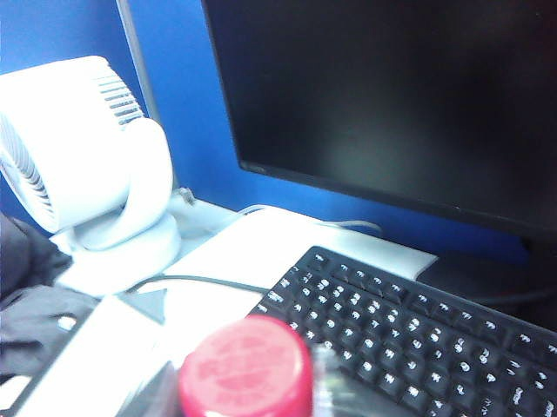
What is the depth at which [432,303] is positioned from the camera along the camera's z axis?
353 millimetres

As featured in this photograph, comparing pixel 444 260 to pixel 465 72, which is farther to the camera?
pixel 444 260

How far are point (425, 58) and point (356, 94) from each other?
0.182 ft

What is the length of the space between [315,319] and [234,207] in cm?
37.3

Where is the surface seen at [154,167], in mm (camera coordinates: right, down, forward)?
(-158, -49, 486)

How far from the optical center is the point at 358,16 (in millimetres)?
261

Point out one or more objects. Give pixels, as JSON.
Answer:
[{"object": "cap", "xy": [248, 369]}]

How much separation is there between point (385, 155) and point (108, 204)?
343 mm

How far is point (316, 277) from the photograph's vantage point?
40.4cm

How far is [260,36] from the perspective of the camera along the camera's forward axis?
318 millimetres

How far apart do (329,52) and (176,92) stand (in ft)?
1.408

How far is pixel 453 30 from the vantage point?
0.230 metres

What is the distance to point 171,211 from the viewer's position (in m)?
0.734

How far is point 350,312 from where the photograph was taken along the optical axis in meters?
0.363

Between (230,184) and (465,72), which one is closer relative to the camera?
(465,72)

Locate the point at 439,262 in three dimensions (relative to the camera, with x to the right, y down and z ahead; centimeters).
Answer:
(17.3, 6.1, 43.8)

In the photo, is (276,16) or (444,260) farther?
(444,260)

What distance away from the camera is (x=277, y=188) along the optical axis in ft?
1.985
